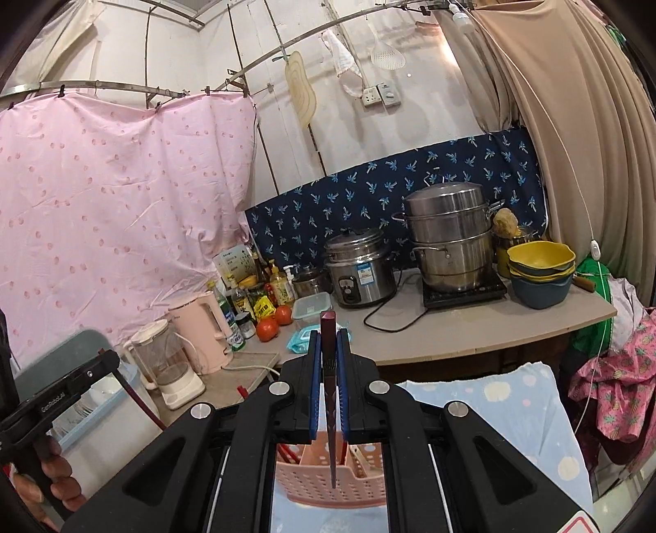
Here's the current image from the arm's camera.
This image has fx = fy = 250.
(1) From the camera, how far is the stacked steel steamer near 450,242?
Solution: Approximately 0.668m.
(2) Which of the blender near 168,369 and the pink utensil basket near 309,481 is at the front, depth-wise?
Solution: The pink utensil basket.
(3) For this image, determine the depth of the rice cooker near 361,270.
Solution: Approximately 0.886m.
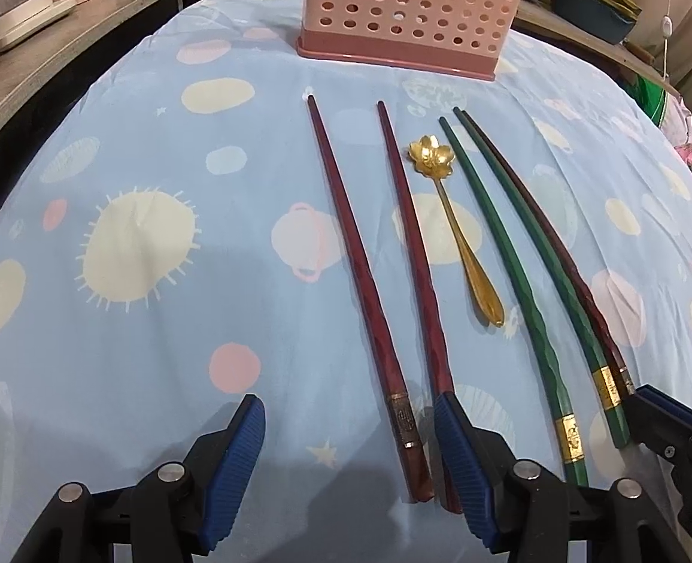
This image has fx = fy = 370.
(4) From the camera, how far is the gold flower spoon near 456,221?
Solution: Approximately 0.180m.
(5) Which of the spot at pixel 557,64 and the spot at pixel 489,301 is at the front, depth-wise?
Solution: The spot at pixel 489,301.
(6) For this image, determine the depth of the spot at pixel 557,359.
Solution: Approximately 0.143m.
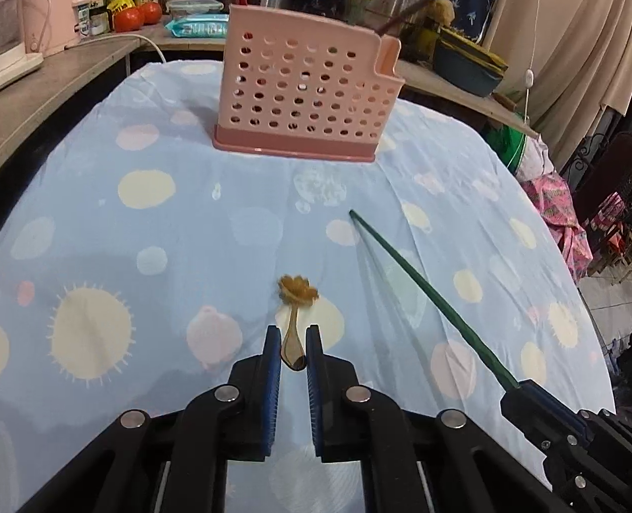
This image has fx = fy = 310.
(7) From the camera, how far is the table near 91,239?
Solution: Approximately 0.190m.
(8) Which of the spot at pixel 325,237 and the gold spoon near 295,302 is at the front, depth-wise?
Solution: The gold spoon near 295,302.
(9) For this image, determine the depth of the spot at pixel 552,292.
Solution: Approximately 0.298m.
